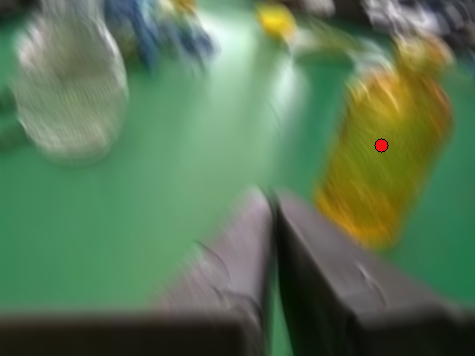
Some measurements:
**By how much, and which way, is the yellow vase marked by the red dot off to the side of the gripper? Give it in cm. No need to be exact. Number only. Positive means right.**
8

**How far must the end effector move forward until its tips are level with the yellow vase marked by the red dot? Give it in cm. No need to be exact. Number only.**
16

